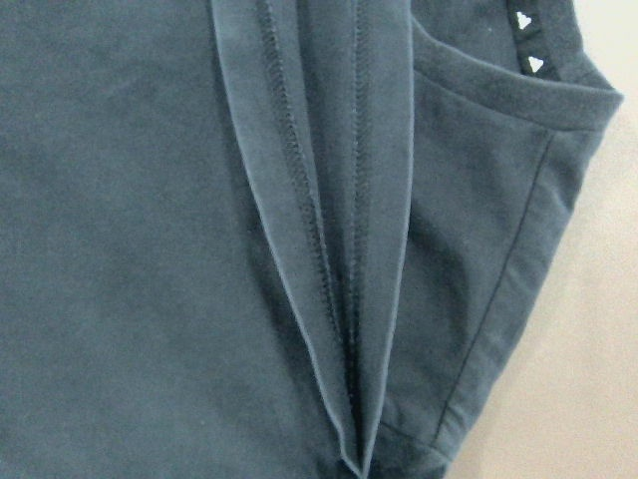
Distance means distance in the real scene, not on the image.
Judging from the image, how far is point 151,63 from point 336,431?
15.5 centimeters
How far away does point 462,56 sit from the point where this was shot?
17.7 centimeters
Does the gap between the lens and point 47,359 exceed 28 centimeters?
no
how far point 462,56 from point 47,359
18.8 centimeters
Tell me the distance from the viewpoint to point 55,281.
16.5 centimeters
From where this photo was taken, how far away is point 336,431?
16.5 centimeters
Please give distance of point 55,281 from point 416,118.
14.6 centimeters
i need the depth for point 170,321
16.6 centimeters
